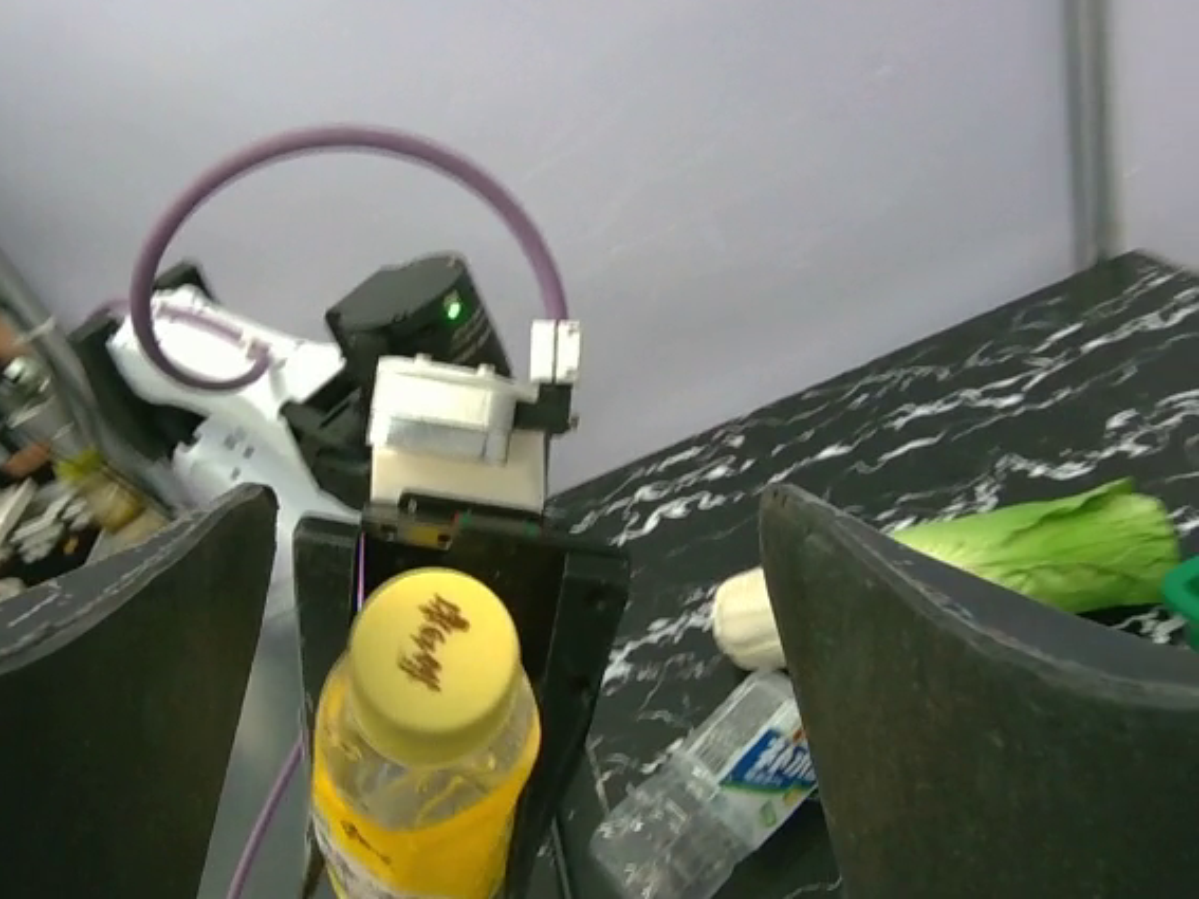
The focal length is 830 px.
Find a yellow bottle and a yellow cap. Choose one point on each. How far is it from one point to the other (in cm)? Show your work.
Yellow bottle: at (426, 718), depth: about 13.9 cm
Yellow cap: at (434, 656), depth: about 14.3 cm
Gap across the image: about 0.9 cm
Depth gap = 14.3 - 13.9 = 0.4 cm
Straight-line distance = sqrt(gap across the image^2 + depth gap^2) = sqrt(0.9^2 + 0.4^2) = 1.0 cm
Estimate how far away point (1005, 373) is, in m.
0.787
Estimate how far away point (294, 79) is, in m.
0.721
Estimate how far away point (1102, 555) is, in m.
0.524
